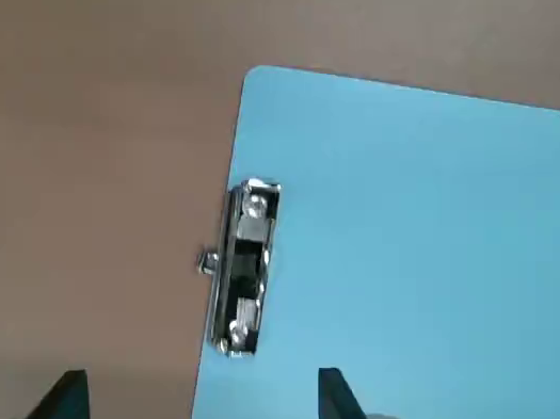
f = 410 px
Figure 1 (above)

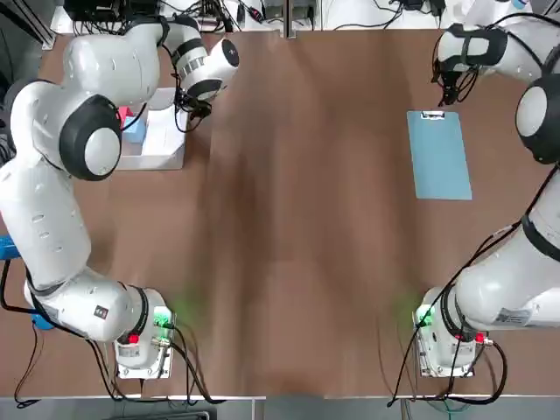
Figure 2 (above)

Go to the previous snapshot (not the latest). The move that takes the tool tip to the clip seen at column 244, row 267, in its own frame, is 1.6 centimeters right, 2.6 centimeters up and 7.0 centimeters forward.
